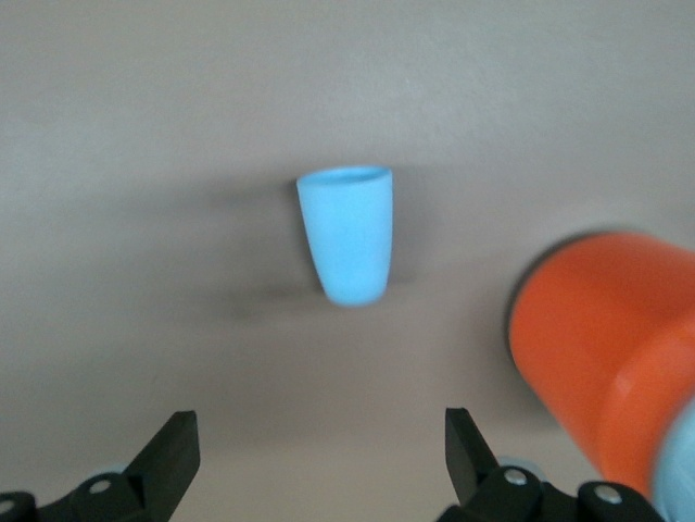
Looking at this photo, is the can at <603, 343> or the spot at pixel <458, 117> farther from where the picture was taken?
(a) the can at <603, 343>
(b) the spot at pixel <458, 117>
(b) the spot at pixel <458, 117>
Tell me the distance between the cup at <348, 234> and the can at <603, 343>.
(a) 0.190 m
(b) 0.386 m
(a) 0.190 m
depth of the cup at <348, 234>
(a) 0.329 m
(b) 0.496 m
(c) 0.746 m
(a) 0.329 m
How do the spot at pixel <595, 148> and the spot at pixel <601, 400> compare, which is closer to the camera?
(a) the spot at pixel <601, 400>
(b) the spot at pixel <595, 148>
(a) the spot at pixel <601, 400>
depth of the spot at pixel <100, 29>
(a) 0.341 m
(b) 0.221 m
(a) 0.341 m
